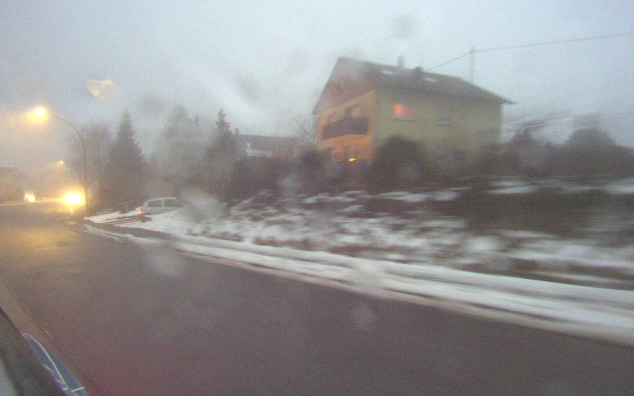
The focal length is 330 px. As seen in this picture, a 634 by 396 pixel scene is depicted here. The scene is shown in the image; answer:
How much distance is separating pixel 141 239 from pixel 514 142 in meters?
11.6

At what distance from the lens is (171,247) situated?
9829 millimetres

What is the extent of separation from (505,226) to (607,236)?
145 cm

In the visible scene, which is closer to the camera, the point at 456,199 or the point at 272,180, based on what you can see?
the point at 456,199

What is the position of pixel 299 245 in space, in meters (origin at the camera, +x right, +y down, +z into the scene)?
(-0.36, 1.28, 8.94)

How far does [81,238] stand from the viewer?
44.7 ft

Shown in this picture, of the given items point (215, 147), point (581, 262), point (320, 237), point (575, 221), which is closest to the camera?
point (581, 262)

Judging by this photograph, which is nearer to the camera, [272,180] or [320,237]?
[320,237]

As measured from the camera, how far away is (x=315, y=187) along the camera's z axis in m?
10.4

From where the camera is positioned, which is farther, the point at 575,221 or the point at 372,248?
the point at 372,248

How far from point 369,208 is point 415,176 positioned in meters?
1.45

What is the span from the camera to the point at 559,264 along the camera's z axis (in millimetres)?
5326

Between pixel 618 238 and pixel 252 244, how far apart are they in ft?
26.5

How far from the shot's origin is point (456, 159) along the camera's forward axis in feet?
25.9

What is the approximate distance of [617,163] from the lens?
6.04 metres

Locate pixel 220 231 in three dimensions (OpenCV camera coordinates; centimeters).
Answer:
(-325, 120, 1171)

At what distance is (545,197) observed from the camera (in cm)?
620

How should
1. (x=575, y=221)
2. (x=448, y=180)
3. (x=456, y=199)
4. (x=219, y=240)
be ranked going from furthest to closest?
(x=219, y=240) → (x=448, y=180) → (x=456, y=199) → (x=575, y=221)

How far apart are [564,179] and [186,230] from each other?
40.5 feet

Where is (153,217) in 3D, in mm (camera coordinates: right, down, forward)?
(-8591, 1065, 17794)

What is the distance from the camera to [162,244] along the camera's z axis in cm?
1032

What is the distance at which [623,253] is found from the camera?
16.5ft

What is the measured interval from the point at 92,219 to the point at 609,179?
94.1 ft
